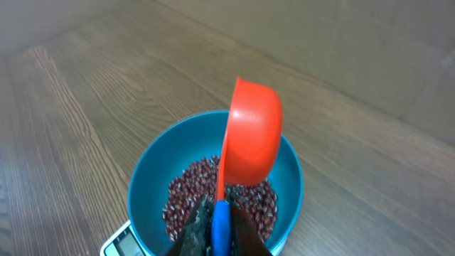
Relative to the gripper, the blue bowl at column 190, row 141 is on the left.
Straight-line range from the fingertips to the scale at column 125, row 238: 25cm.
To be level with the blue bowl, the gripper must still advance 19cm.
